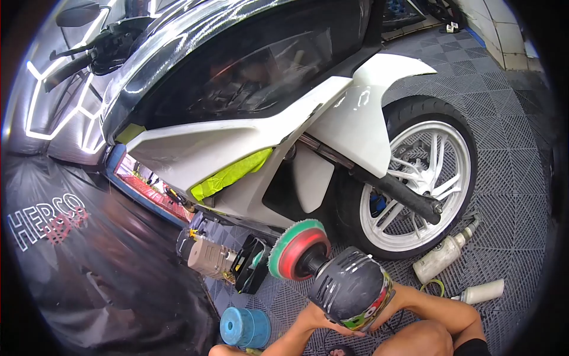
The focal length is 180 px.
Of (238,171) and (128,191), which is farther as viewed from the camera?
(128,191)

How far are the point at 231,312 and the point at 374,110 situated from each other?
39.38 inches

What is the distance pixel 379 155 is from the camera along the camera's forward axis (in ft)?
0.842

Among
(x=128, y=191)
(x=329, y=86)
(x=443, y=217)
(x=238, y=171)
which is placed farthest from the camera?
(x=128, y=191)

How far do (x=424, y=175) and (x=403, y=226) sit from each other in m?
0.296

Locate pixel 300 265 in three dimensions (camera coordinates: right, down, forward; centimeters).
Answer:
(1.7, 9.9, 18.3)

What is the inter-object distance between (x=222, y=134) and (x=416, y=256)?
0.694 meters

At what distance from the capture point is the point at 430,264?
352 millimetres

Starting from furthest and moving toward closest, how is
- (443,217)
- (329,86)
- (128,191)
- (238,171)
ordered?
(128,191)
(443,217)
(238,171)
(329,86)

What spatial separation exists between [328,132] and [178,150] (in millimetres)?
206

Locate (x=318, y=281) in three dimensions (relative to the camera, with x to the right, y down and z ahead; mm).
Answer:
(30, 96, 143)

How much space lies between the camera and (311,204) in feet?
1.224

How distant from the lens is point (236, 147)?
0.514 feet

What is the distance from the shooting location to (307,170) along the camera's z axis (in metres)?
0.345

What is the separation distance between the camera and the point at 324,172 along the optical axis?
335 millimetres

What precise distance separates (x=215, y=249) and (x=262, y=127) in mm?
1247

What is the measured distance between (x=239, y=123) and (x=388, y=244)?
49.8 centimetres

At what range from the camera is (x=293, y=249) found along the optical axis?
180mm

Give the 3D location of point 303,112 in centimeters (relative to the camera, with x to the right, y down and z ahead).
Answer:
(1.4, -5.2, 14.4)

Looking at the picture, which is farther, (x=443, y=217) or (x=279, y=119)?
(x=443, y=217)

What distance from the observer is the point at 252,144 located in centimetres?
15.2

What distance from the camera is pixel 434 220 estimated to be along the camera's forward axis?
0.317 metres
